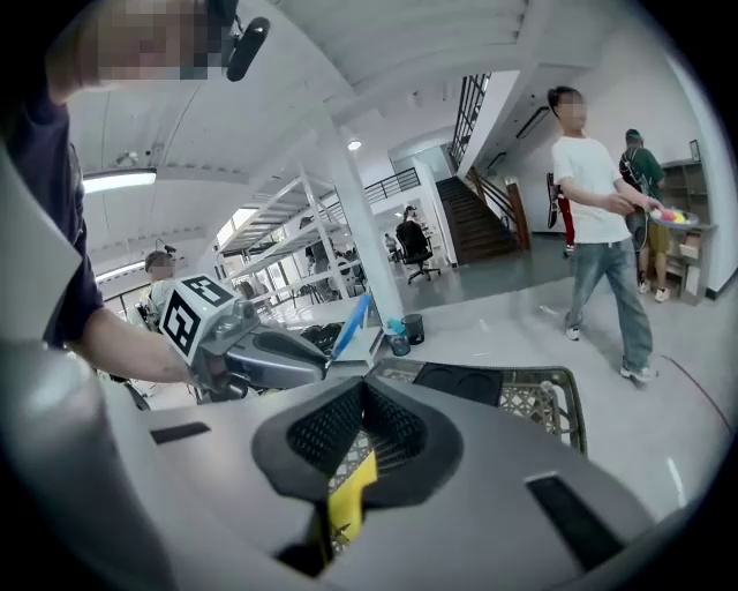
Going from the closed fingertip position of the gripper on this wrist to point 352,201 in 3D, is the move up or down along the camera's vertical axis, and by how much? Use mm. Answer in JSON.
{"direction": "up", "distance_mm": 991}

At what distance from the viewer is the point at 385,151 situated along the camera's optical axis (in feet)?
20.65

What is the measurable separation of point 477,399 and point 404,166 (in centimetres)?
888.0

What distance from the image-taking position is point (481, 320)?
1701 millimetres

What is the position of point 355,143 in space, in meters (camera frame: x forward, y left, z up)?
(5.408, 0.447, 5.598)

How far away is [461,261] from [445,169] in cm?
601.3

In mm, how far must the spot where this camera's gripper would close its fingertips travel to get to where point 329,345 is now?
1859

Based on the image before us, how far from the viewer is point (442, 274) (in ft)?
10.04

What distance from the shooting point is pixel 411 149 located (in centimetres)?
650.3

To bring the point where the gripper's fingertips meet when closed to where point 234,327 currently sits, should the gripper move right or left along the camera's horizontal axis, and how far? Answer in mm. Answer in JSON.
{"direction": "left", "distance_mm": 142}

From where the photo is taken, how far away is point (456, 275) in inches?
106.74

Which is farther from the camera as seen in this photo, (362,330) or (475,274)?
(475,274)

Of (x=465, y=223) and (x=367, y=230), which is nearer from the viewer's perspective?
(x=367, y=230)

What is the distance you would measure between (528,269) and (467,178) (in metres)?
5.00

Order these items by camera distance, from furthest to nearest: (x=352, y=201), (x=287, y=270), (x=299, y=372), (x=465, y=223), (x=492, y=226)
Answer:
(x=287, y=270)
(x=465, y=223)
(x=492, y=226)
(x=352, y=201)
(x=299, y=372)

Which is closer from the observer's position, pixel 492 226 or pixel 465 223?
pixel 492 226

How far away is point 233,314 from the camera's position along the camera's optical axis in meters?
0.18

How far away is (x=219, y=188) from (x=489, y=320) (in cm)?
421.6

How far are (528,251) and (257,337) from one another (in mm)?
4002

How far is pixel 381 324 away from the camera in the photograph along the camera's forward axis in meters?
2.15

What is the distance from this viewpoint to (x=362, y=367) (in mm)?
1686

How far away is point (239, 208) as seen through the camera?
2496 mm

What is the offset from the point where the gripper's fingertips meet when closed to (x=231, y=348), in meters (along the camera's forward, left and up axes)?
(0.043, 0.135, -0.005)

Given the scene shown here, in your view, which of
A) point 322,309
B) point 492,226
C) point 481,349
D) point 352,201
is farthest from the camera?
point 492,226

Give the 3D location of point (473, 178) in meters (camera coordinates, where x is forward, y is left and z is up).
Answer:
(4.155, -3.127, 3.364)

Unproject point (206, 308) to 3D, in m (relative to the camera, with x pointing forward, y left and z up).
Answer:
(0.136, 0.159, -0.017)

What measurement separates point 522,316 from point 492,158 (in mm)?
4998
